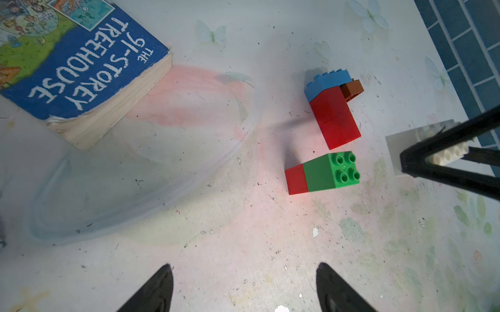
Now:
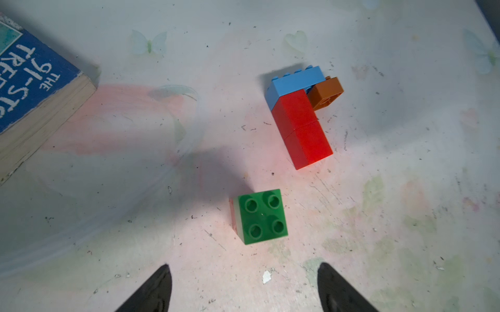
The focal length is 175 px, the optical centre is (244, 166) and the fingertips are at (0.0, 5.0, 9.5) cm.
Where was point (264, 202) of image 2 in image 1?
[346, 158]
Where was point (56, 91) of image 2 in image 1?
[153, 64]
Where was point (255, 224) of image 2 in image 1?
[343, 173]
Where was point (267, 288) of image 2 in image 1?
[316, 241]
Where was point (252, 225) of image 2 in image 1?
[341, 173]
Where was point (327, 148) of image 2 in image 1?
[357, 132]
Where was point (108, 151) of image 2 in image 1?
[186, 124]
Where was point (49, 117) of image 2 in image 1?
[140, 88]
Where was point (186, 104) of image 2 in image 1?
[246, 89]
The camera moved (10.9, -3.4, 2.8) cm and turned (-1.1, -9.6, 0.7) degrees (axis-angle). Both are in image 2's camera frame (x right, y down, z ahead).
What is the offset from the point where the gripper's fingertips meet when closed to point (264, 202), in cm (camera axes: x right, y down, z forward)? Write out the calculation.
Match in image 1: (346, 158)
Lens distortion: small
With the camera's turn undone = (346, 158) rotated by (1.1, 9.6, -0.7) degrees = (390, 152)
Shift in x = 390 − 264 = 126 px
Pixels from centre = 390 − 244 = 146 px
Depth = (focal length × move right − pixels from centre × move ahead) ÷ shift = (175 × 10.9 − 146 × 2.8) ÷ 126 = (1907.5 − 408.8) ÷ 126 = 1498.7 ÷ 126 = 11.9 cm
Right of the camera ≈ 1.3 cm
Down from the camera ≈ 2.2 cm
From the fingertips = (right, down, depth) − fingertips = (1.3, 2.2, 11.9) − (0.0, 5.0, 9.5) = (1.3, -2.8, 2.4) cm
Between the fingers? no
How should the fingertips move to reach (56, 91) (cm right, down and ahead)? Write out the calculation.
Match in image 1: (153, 64)
Lens distortion: small
With the camera's turn undone = (153, 64) rotated by (1.1, 9.6, -0.7) degrees = (186, 68)
Shift in x = 186 − 56 = 130 px
Pixels from centre = 186 − 244 = -58 px
Depth = (focal length × move right − pixels from centre × move ahead) ÷ shift = (175 × 10.9 − (-58) × 2.8) ÷ 130 = (1907.5 − (-162.4)) ÷ 130 = 2069.9 ÷ 130 = 15.9 cm
Right of the camera ≈ -17.1 cm
Down from the camera ≈ -6.5 cm
From the fingertips = (right, down, depth) − fingertips = (-17.1, -6.5, 15.9) − (0.0, 5.0, 9.5) = (-17.1, -11.5, 6.4) cm
Between the fingers? no
